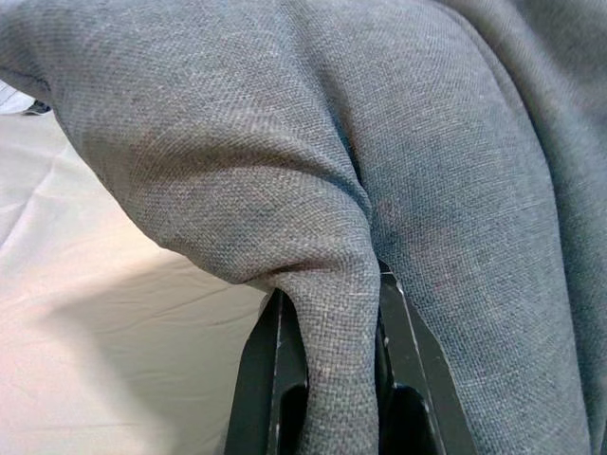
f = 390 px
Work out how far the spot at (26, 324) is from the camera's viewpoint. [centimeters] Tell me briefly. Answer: About 29.1 centimetres.
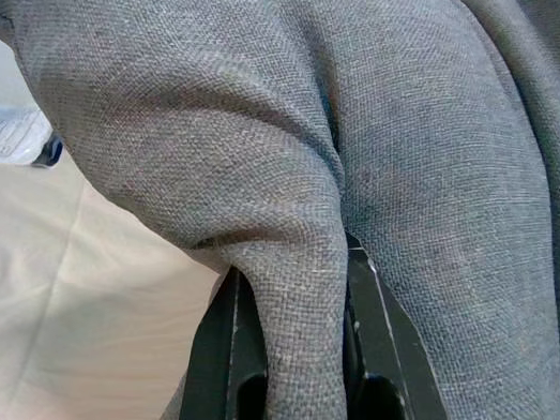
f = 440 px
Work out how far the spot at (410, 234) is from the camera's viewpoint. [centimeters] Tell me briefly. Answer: About 9.7 centimetres.
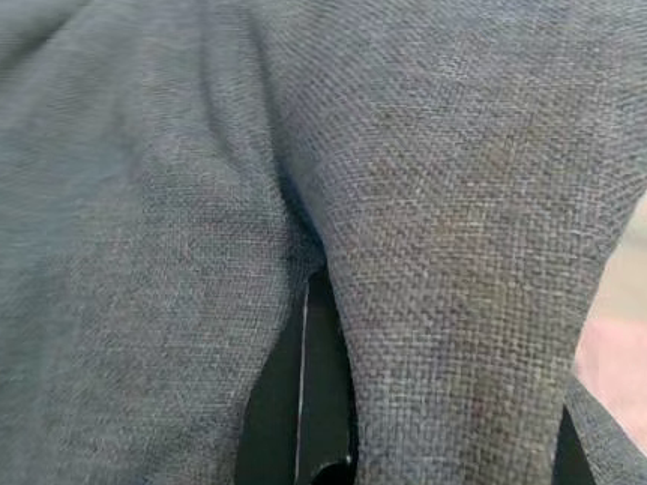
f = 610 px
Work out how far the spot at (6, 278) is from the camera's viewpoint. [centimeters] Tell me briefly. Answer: About 11.5 centimetres.
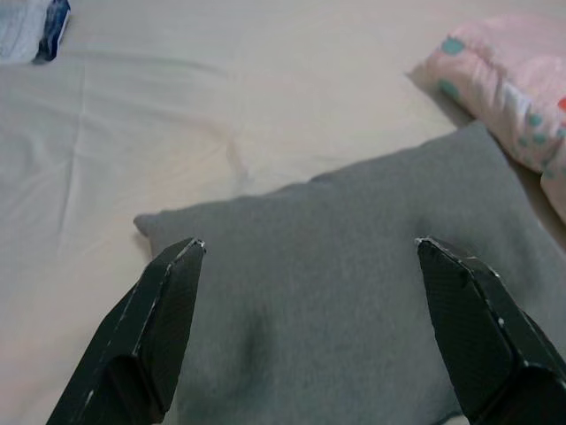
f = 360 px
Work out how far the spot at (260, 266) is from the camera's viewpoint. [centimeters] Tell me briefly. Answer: About 28.7 centimetres.
